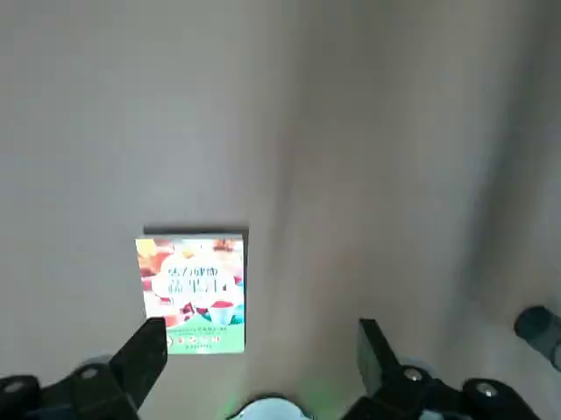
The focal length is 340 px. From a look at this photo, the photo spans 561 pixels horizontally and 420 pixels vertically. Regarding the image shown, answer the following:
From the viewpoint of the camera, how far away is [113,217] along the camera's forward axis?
0.560 m

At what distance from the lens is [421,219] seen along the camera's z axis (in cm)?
62.1

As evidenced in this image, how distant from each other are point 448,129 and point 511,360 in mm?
544

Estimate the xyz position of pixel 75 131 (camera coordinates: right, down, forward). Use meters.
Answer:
(-0.315, -0.127, 0.515)

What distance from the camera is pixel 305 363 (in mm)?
687

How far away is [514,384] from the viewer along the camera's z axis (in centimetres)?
76.8

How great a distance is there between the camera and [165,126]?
1.729 ft

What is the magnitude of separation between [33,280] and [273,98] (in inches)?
19.94

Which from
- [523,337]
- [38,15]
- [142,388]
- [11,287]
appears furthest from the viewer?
[523,337]

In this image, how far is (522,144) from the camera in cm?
59.9

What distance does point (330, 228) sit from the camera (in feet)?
1.993

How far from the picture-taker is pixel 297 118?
1.789ft

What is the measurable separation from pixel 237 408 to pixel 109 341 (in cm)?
29.3

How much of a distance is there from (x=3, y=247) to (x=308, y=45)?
58.9 centimetres

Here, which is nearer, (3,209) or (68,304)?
(3,209)

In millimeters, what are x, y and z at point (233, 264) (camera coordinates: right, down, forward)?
(-82, 84, 575)

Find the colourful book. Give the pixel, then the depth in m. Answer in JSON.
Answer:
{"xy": [194, 294], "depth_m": 0.594}

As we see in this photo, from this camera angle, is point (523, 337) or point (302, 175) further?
point (523, 337)
